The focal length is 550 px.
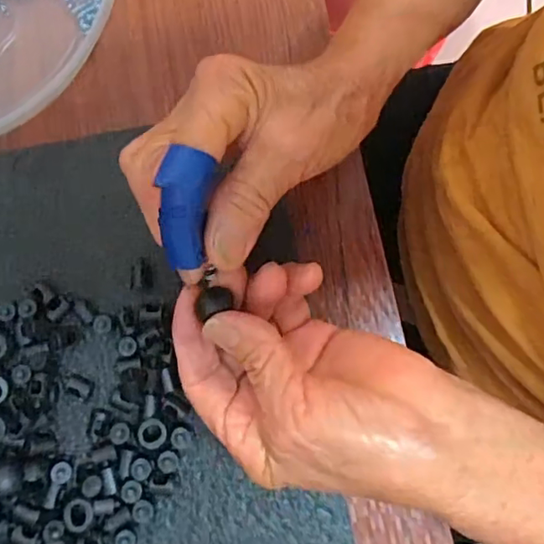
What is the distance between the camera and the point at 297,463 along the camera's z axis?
0.228 m

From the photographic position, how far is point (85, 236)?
11.83 inches

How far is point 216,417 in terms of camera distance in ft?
0.825

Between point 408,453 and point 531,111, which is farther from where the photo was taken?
point 531,111

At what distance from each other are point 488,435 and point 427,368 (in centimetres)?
3.2

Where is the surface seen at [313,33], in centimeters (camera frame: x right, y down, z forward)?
(2.6, -15.2, 32.7)

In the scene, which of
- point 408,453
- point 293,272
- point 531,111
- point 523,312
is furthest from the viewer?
point 523,312

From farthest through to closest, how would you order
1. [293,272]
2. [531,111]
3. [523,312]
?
[523,312]
[531,111]
[293,272]

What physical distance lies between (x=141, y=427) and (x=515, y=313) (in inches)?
8.15

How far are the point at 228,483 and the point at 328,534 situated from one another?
0.173 feet

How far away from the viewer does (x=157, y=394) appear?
0.943 ft

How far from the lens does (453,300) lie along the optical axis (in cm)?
35.6

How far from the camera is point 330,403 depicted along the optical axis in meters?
0.224

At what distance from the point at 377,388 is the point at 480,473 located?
0.048 m

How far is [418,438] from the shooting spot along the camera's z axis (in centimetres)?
22.2

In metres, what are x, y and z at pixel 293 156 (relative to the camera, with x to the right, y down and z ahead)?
(0.008, -0.047, 0.211)

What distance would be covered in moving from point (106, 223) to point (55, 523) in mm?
143

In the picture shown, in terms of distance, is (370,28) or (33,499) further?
(33,499)

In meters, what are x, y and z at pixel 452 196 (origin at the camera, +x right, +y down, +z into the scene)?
(0.109, -0.048, 0.334)

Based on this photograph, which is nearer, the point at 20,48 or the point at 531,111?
the point at 531,111

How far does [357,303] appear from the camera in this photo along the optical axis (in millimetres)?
315

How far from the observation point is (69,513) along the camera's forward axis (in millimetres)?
276

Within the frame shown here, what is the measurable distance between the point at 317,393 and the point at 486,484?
0.071m
